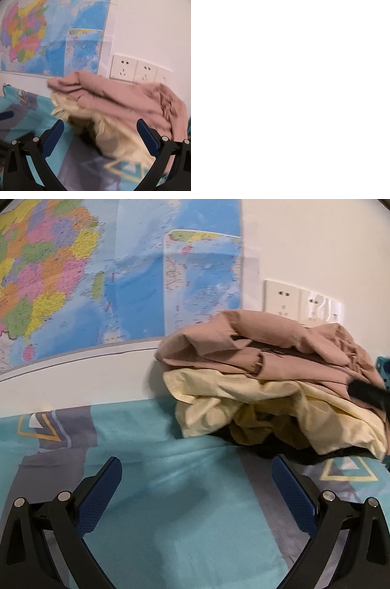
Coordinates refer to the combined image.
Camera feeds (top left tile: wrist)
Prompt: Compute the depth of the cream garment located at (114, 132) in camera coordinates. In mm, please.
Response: 197 mm

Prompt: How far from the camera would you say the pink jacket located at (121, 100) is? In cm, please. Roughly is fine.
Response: 20 cm

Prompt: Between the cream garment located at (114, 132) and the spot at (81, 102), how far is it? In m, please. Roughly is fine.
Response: 0.11 m

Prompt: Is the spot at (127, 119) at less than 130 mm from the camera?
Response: No

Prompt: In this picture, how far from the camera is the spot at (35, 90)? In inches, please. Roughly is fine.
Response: 15 in

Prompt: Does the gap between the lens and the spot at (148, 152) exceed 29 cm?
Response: No

